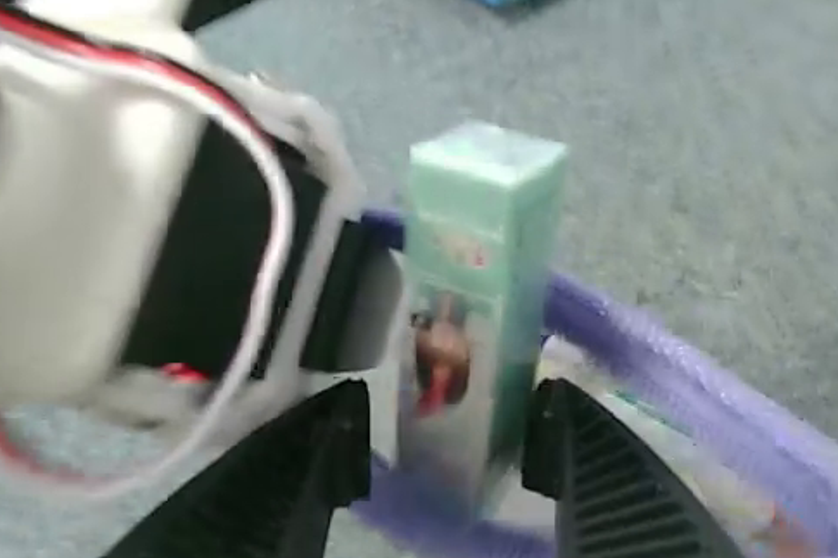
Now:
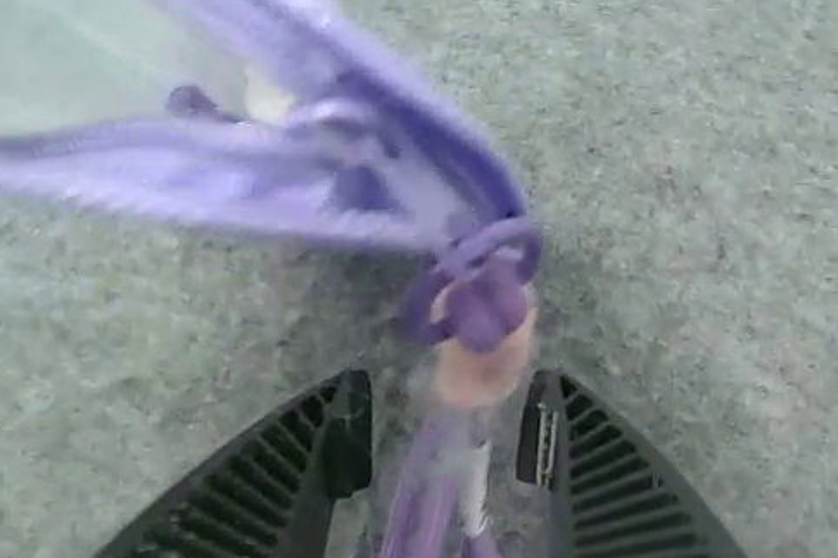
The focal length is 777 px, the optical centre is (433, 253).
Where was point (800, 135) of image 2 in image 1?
out of view
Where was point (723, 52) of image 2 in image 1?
out of view
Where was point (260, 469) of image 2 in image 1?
on the gripper
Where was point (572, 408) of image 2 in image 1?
on the gripper
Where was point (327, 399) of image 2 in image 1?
on the gripper
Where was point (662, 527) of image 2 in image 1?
on the gripper
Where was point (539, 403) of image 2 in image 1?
on the gripper
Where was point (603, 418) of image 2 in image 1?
on the gripper
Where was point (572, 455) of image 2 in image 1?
on the gripper
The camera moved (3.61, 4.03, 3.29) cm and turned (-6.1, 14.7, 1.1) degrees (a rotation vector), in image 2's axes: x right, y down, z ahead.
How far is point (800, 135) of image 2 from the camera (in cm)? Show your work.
Same point in image 1: out of view, so can't triangulate
Estimated depth ~ 30.1 cm
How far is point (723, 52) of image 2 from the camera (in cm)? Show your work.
Same point in image 1: out of view, so can't triangulate
Estimated depth ~ 32.6 cm
